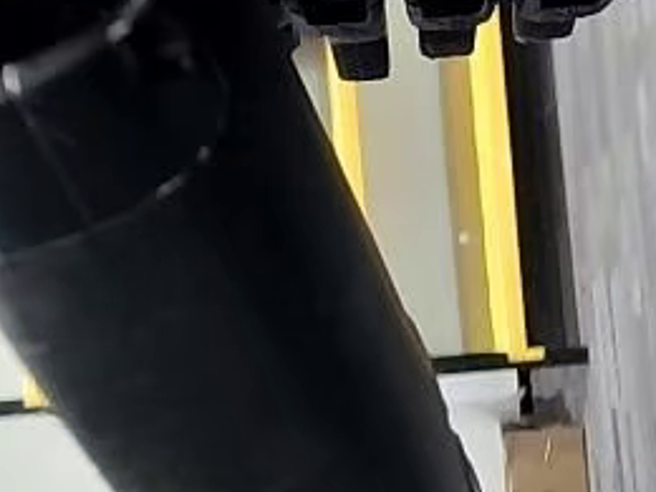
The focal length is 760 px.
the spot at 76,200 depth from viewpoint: 5.3 centimetres
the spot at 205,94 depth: 5.6 centimetres
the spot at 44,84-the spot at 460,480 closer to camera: The spot at 44,84
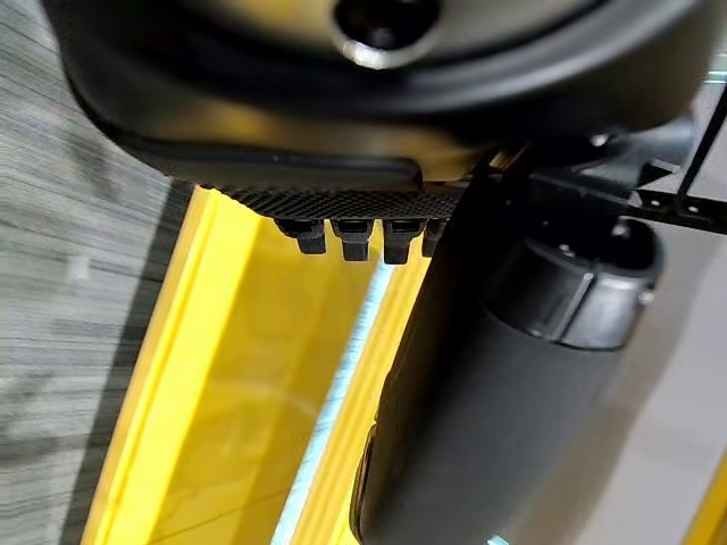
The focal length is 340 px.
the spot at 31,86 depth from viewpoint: 49.8 centimetres
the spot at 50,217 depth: 55.6 centimetres
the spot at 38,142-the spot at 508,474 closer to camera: The spot at 508,474
